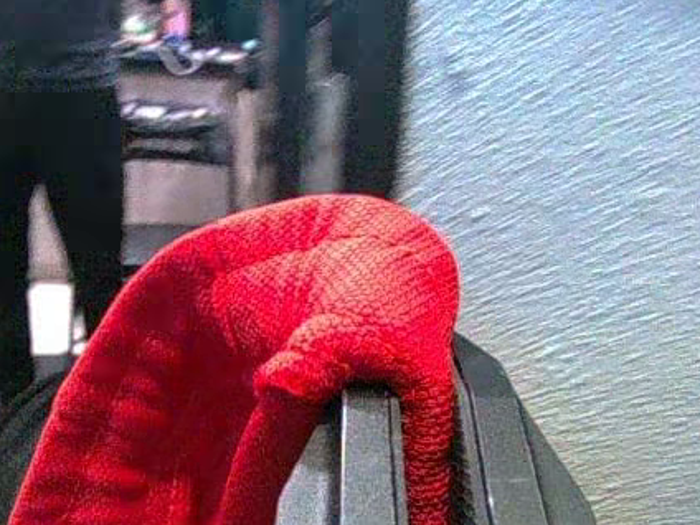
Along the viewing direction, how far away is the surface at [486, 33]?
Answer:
22.0 cm
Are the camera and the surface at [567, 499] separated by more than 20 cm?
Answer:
No
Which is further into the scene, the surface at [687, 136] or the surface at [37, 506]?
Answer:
The surface at [687, 136]
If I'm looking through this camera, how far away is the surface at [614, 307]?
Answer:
26.3 cm
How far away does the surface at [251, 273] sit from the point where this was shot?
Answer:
9.8 cm
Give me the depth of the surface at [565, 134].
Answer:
23.7 cm
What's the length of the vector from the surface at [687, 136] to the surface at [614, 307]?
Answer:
6.9 cm
